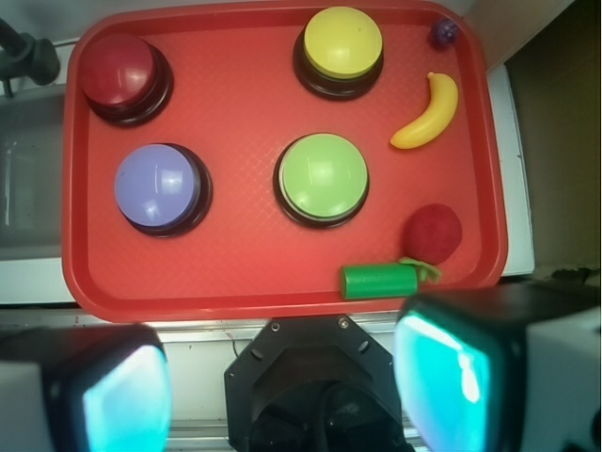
The red tray at (245,282) is at a depth of 28.7 cm.
Along the camera's viewing axis, the spot at pixel (300,216) is 26.5 cm out.
The range from the camera to the blue button at (158,186) is 25.6 cm.
The camera sees the yellow button at (341,42) at a depth of 27.0 cm.
The depth of the spot at pixel (87,75) is 26.8 cm.
The camera sees the red button at (119,70) at a depth of 26.7 cm.
